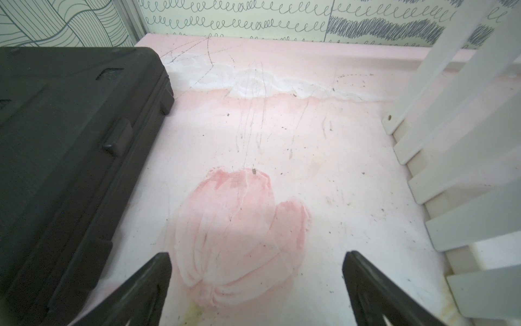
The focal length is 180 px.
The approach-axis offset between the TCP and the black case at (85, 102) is 3.4 in.
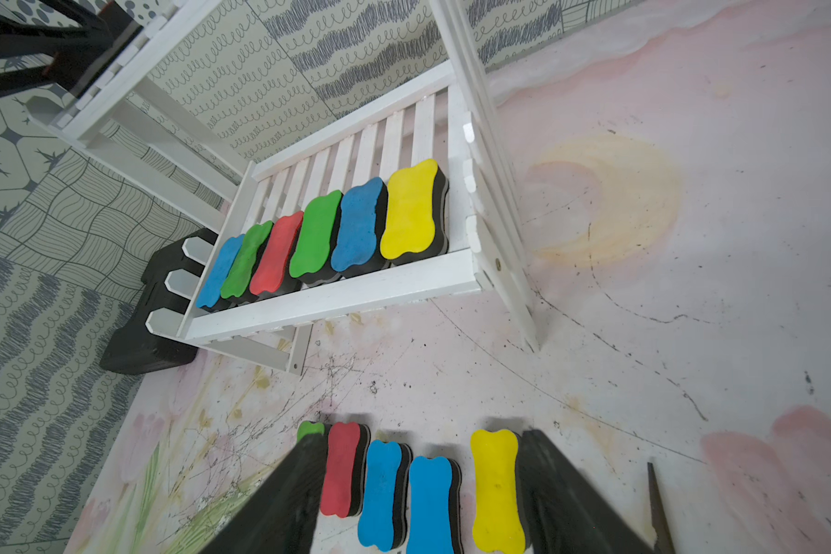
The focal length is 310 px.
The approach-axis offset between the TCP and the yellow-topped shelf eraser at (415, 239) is 4.4 in.
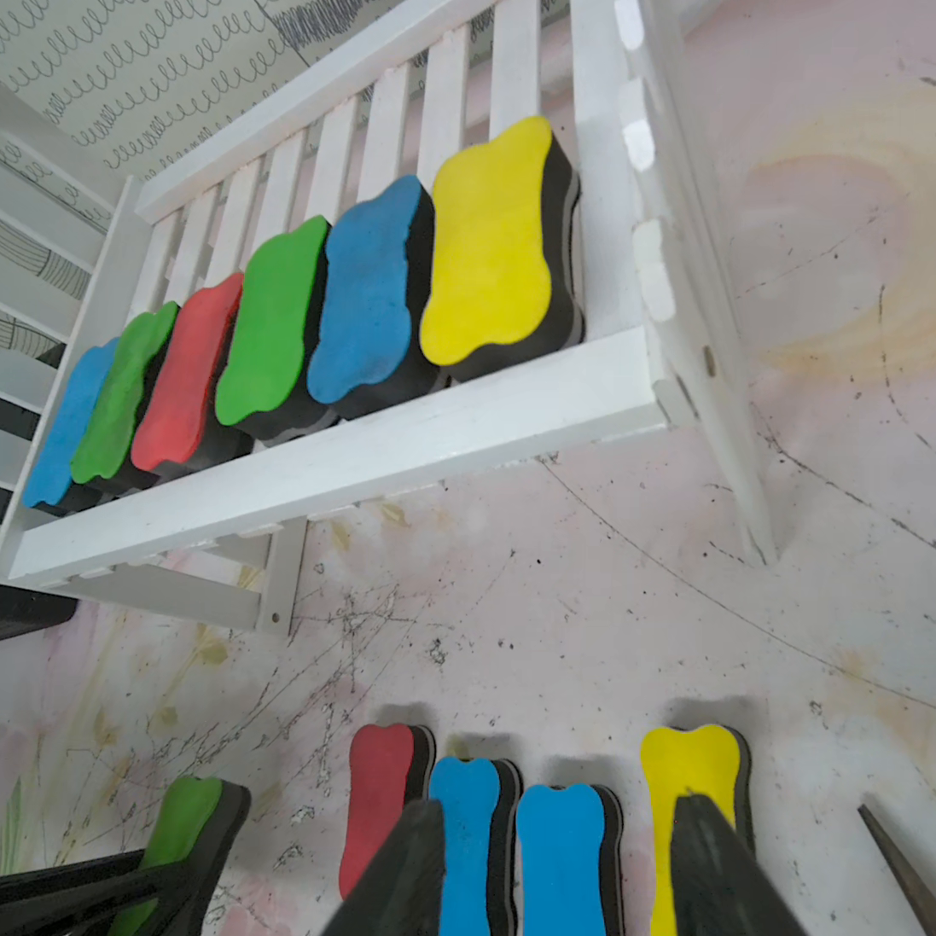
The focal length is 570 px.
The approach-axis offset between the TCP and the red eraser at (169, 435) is 4.6 in.
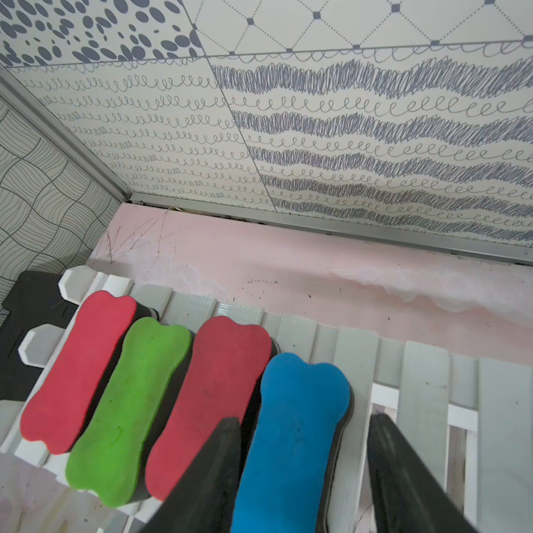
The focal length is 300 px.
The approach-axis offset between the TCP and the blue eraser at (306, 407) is 0.8 in.
